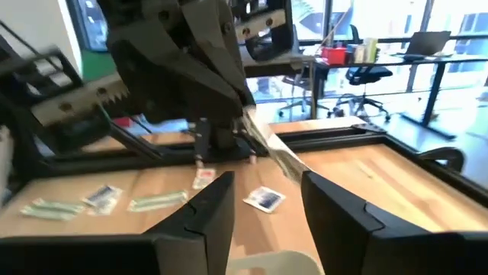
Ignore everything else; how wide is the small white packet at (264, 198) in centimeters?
5.0
